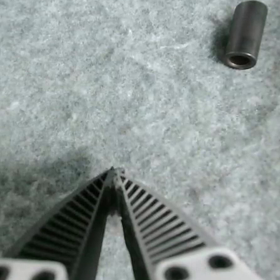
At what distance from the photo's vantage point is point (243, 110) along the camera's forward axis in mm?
157

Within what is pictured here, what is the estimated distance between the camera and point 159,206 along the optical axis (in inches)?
3.81

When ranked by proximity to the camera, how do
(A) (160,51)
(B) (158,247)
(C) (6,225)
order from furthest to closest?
(A) (160,51) > (C) (6,225) > (B) (158,247)

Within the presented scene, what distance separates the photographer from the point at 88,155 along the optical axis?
0.151 m

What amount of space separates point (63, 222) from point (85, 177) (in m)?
0.056

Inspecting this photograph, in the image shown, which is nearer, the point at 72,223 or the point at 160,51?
the point at 72,223

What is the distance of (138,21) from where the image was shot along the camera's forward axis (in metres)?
0.167

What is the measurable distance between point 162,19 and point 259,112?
7.7 centimetres

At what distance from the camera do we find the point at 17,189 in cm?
14.7

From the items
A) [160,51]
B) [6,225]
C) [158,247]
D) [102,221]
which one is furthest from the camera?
[160,51]

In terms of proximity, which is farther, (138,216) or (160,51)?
(160,51)

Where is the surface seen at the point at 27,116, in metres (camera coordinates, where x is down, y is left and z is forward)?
(-0.013, 0.062, 0.155)

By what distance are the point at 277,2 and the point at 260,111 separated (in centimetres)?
7.0

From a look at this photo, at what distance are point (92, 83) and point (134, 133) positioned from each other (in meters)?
0.037

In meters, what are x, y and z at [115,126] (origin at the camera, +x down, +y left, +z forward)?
(-0.008, 0.014, 0.155)

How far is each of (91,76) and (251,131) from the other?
93 millimetres

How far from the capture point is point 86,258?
83 millimetres

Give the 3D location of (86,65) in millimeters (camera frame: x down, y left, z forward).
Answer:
(-43, 31, 161)

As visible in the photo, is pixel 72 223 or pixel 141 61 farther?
pixel 141 61

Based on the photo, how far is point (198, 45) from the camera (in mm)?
165

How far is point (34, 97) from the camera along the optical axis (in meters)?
0.157

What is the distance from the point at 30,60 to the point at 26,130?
0.136 ft

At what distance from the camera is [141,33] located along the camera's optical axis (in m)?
0.166
